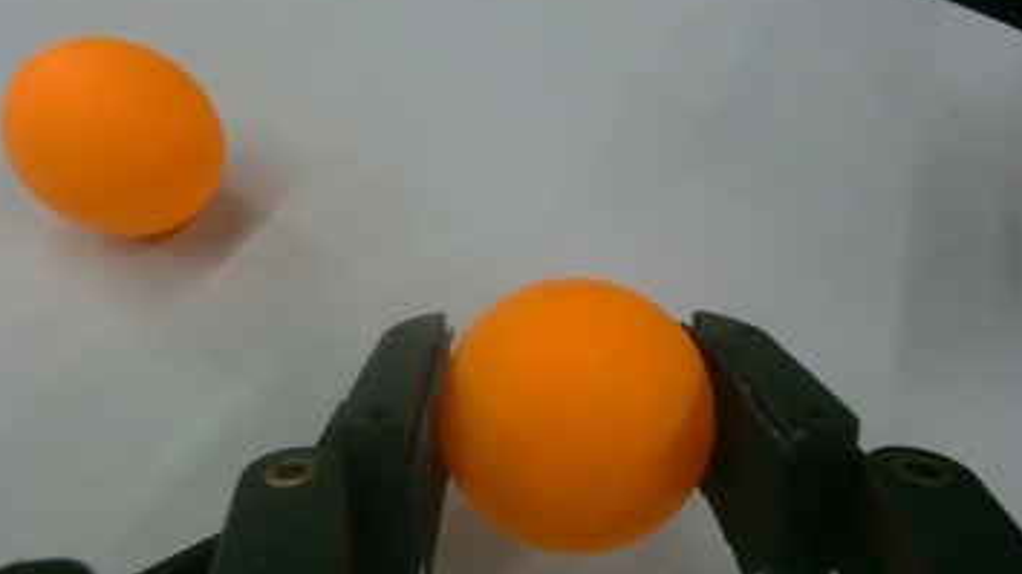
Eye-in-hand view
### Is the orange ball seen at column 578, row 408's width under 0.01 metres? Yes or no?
No

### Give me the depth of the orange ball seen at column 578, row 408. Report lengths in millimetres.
Around 69 millimetres

